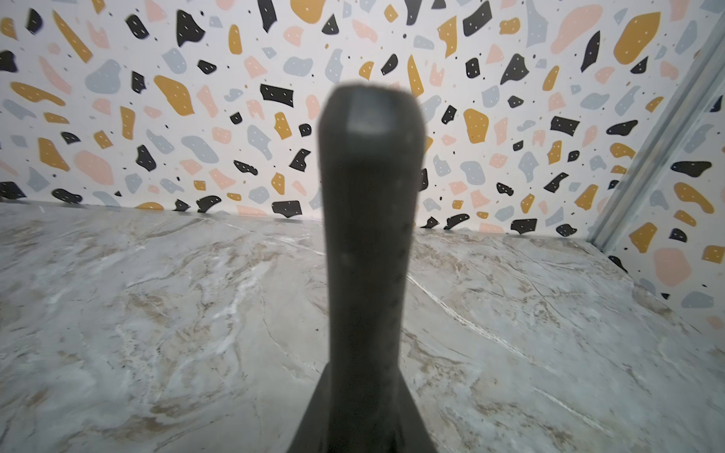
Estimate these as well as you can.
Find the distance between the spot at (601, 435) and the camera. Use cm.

25.2 cm

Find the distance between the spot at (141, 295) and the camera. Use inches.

12.8 in

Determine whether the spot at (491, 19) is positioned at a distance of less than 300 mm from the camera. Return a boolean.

False

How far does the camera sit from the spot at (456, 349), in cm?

31.1 cm

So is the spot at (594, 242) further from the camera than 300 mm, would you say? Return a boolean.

True

